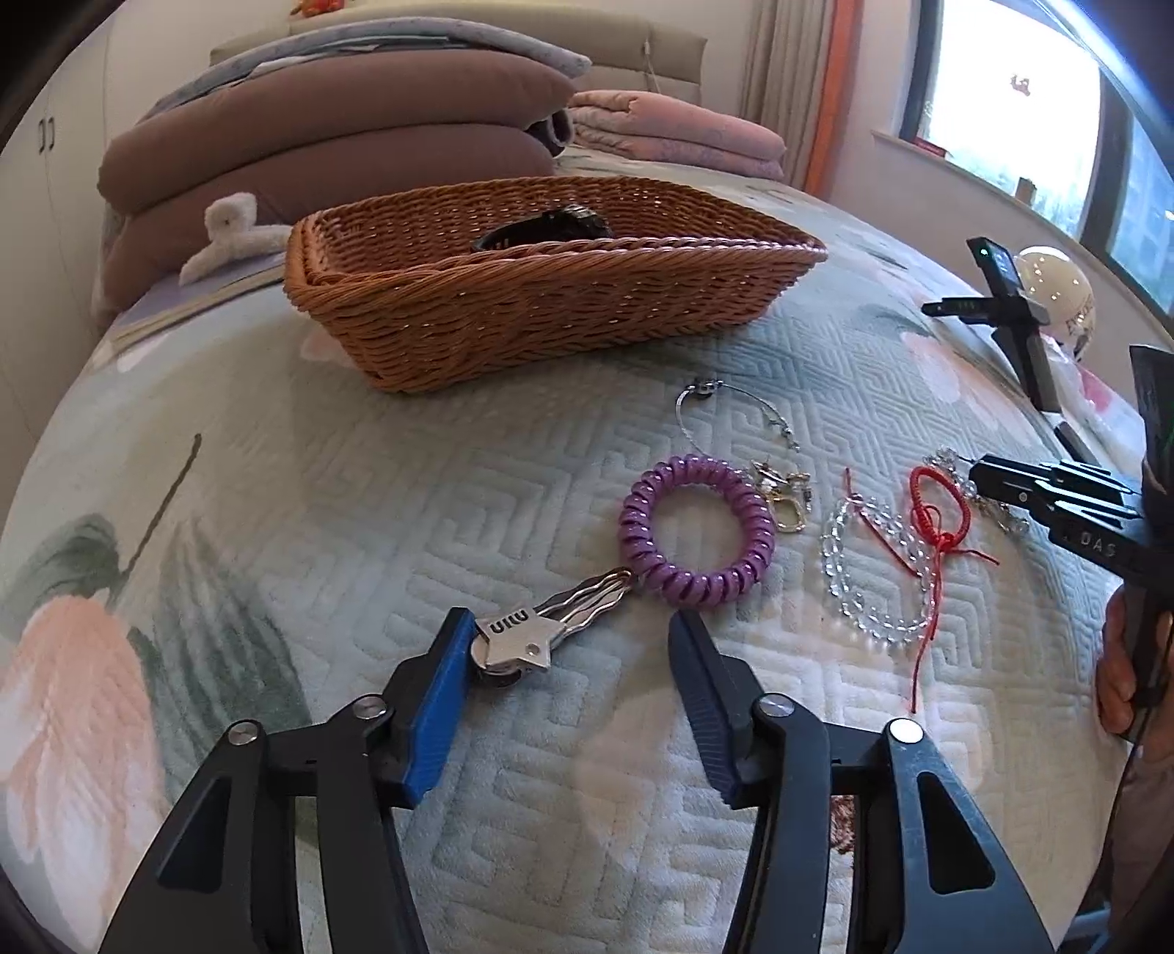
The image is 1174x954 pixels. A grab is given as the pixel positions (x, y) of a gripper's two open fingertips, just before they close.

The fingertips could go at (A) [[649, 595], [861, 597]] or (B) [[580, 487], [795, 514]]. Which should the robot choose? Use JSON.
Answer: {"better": "B", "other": "slips"}

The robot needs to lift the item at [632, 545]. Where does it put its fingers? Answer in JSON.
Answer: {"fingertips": [[602, 503], [786, 545]]}

